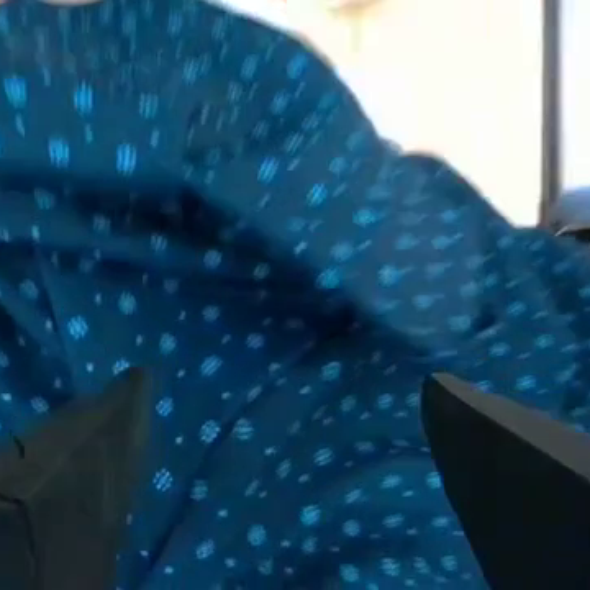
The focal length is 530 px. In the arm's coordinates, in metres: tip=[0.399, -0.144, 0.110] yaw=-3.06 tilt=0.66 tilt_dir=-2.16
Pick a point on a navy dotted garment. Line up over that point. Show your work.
Navy dotted garment: pixel (127, 199)
Going straight down, the gripper lands at: (215, 390)
Error right in the picture ≈ -0.027 m
Error up in the picture ≈ 0.047 m
Picture right, in the arm's axes = (cos(yaw), sin(yaw)) = (cos(-3.06), sin(-3.06)) = (-0.997, -0.082)
Picture up, in the arm's axes = (-sin(yaw), cos(yaw)) = (0.082, -0.997)
Move = error right · picture right + error up · picture up = -0.027 · (-0.997, -0.082) + 0.047 · (0.082, -0.997) = (0.031, -0.045) m
New position = tip + move = (0.399, -0.144) + (0.031, -0.045) = (0.430, -0.189) m
Distance to move = √(0.031² + (-0.045)²) = 0.055 m
Lined up already (within 0.02 m)? 0.055 ≥ 0.02, so no
